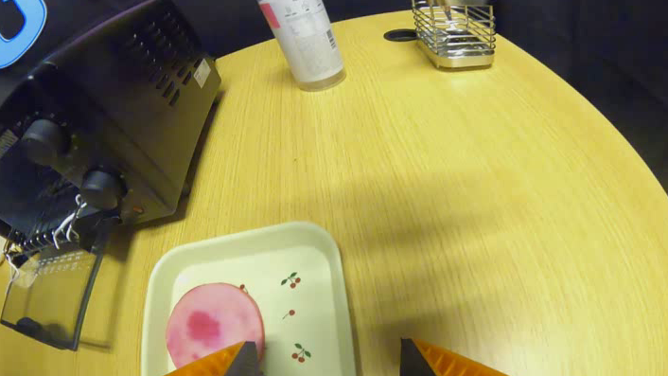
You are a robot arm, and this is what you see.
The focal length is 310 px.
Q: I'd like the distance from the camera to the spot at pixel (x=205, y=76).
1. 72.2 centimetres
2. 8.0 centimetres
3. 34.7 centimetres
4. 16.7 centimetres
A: 3.
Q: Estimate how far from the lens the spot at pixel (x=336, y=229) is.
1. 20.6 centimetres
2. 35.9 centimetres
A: 1.
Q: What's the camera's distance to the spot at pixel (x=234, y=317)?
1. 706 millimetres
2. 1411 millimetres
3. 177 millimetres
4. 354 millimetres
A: 3.
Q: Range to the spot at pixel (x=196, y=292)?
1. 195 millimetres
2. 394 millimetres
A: 1.
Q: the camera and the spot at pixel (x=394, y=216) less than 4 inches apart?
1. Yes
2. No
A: 2.
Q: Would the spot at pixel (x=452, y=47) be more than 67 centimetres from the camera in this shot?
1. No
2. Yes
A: 1.
